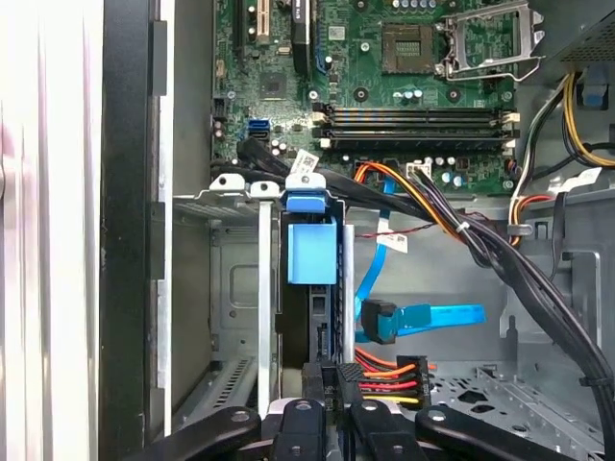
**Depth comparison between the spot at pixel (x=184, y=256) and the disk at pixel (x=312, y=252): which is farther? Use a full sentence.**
Of the spot at pixel (x=184, y=256) and the disk at pixel (x=312, y=252), the one with the larger depth is the spot at pixel (x=184, y=256).

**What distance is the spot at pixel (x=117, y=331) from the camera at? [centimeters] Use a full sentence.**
The depth of the spot at pixel (x=117, y=331) is 14.9 centimeters.

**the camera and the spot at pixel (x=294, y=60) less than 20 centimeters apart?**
no

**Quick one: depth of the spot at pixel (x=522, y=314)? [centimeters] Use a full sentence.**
Measured from the camera, the spot at pixel (x=522, y=314) is 26.0 centimeters away.

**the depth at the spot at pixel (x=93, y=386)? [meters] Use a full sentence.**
The distance between the lens and the spot at pixel (x=93, y=386) is 0.325 meters.

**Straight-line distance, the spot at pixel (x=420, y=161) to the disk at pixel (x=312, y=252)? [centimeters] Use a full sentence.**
The Euclidean distance from the spot at pixel (x=420, y=161) to the disk at pixel (x=312, y=252) measures 15.8 centimeters.

